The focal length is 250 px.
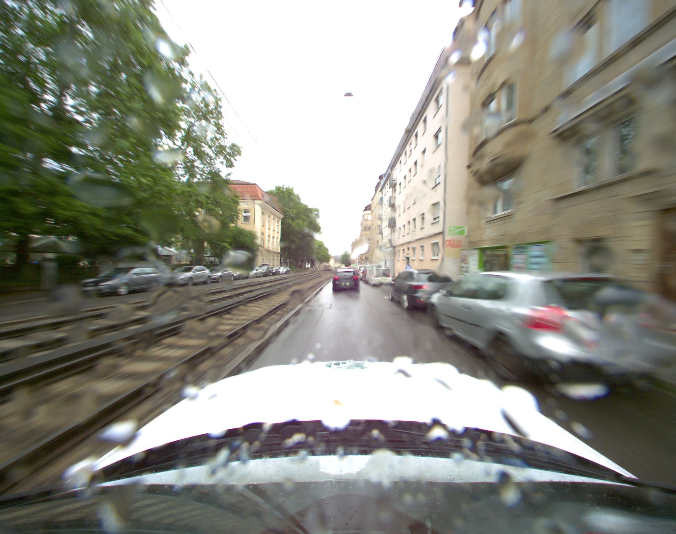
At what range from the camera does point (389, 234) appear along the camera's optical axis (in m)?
38.7

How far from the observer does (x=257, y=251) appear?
42835 millimetres

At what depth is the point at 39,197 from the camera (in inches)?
404

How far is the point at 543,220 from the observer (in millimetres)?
8623

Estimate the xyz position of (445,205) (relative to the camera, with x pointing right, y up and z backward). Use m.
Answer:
(6.96, 3.98, -17.06)

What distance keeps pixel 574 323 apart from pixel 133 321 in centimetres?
890

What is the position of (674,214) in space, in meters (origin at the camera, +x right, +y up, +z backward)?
(6.93, 1.05, -5.29)

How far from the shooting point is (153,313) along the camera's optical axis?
819 cm

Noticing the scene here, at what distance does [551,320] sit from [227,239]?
32.4m

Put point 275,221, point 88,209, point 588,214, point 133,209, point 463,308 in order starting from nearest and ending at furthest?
point 463,308 < point 588,214 < point 88,209 < point 133,209 < point 275,221

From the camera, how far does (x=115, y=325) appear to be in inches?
234

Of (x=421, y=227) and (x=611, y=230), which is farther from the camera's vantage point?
(x=421, y=227)

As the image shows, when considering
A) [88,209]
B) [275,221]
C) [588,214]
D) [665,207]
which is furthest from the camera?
[275,221]

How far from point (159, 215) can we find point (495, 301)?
20677mm

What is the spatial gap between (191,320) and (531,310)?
26.1ft

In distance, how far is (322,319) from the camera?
741cm

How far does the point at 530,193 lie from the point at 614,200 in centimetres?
318

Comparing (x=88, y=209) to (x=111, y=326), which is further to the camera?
(x=88, y=209)

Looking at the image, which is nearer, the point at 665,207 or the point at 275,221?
the point at 665,207

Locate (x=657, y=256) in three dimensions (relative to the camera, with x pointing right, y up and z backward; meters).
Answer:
(6.90, 0.20, -5.55)

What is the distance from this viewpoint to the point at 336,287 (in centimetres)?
1548

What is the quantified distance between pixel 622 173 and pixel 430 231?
1390 cm

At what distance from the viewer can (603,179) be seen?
673 cm
